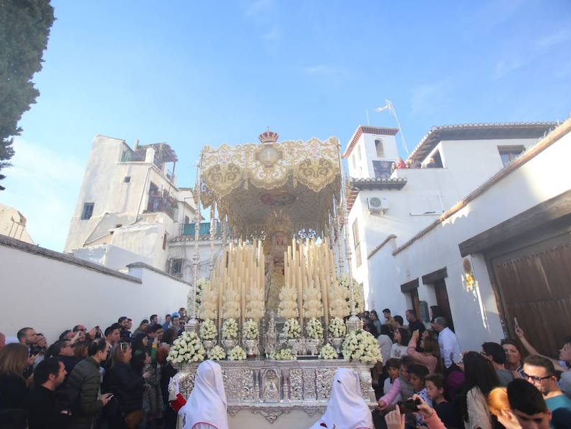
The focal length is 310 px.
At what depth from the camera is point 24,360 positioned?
2.82 metres

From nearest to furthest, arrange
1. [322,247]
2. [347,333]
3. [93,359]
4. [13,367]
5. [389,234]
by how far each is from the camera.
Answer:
[13,367] < [93,359] < [347,333] < [322,247] < [389,234]

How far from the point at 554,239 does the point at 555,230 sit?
0.40 feet

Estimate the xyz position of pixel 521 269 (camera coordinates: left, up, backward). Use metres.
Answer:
(-3.50, -0.81, -4.84)

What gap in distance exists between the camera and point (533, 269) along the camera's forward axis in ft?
15.0

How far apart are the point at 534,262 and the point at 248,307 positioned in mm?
4077

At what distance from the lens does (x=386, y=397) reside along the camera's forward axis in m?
3.80

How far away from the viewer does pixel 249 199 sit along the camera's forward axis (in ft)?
21.1

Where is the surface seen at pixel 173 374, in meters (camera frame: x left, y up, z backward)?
(1.60, -2.27, -4.40)

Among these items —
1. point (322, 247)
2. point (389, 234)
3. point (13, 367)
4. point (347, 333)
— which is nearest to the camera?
point (13, 367)

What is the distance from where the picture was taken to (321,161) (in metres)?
5.21

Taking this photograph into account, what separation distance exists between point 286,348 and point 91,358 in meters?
2.30

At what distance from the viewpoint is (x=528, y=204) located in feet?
15.2

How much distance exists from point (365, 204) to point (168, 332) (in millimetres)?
9871

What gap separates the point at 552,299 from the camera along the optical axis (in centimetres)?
429

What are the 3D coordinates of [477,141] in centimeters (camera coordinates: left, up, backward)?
(-790, 299, -1331)

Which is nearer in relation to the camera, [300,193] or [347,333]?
[347,333]

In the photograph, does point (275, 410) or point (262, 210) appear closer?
point (275, 410)

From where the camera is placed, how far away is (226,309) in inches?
176

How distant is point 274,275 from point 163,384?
106 inches

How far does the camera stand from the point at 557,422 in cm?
216

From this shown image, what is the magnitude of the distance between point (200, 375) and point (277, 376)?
1208 mm

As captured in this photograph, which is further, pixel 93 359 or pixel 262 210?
pixel 262 210
